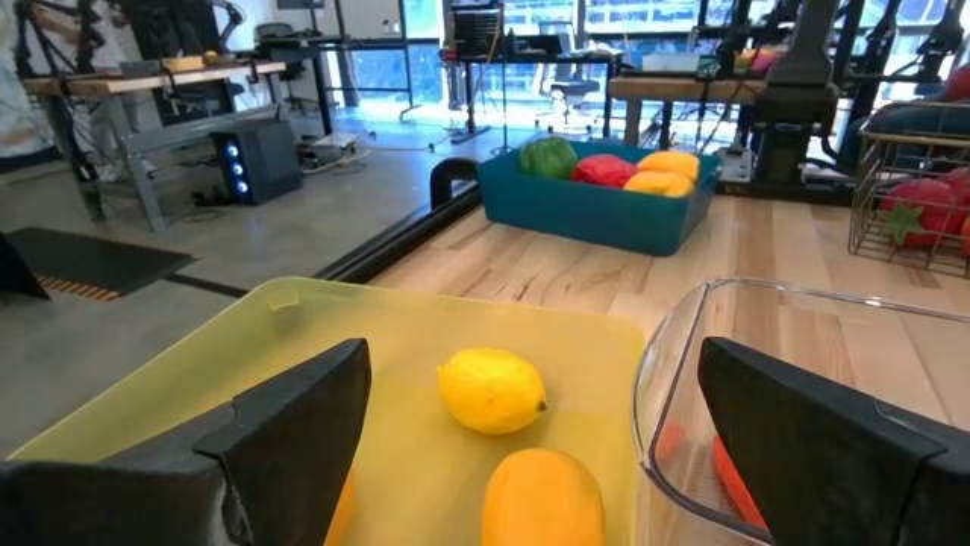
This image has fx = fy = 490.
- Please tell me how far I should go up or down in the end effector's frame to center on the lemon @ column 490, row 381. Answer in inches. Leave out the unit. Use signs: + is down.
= 3.7
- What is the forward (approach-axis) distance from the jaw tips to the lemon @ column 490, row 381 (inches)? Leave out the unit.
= 5.6
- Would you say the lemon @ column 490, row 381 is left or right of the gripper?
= left
